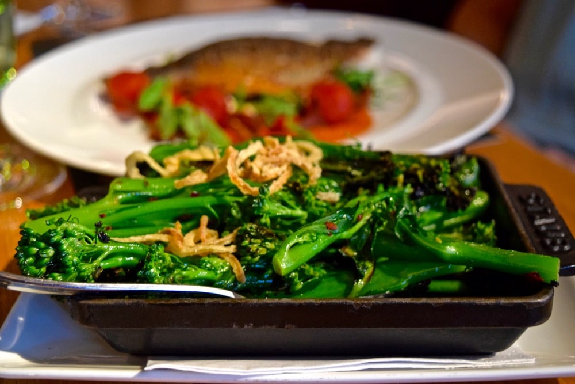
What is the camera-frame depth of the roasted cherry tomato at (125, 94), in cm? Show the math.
Edge pixels: (105, 81), (149, 81)
Real size parallel to the image plane ≈ 2.5 cm
Apparent size = 149 - 105 = 44 px
Focal length ≈ 1430 px
Distance from the camera = focal length * real size / apparent size = 1430 * 2.5 / 44 = 81.2 cm
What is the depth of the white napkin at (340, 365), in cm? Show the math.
Edge pixels: (148, 370), (531, 355)
Real size parallel to the image plane ≈ 12.6 cm
Apparent size = sqrt((531 - 148)^2 + (370 - 355)^2) = 383 px
Distance from the camera = focal length * real size / apparent size = 1430 * 12.6 / 383 = 47.0 cm
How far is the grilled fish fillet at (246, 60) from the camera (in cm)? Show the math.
Edge pixels: (146, 72), (374, 41)
Real size parallel to the image plane ≈ 15.1 cm
Apparent size = sqrt((374 - 146)^2 + (72 - 41)^2) = 230 px
Distance from the camera = focal length * real size / apparent size = 1430 * 15.1 / 230 = 93.9 cm
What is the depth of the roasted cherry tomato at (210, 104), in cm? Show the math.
Edge pixels: (192, 93), (226, 121)
Real size parallel to the image plane ≈ 2.4 cm
Apparent size = sqrt((226 - 192)^2 + (121 - 93)^2) = 44 px
Distance from the camera = focal length * real size / apparent size = 1430 * 2.4 / 44 = 78.0 cm
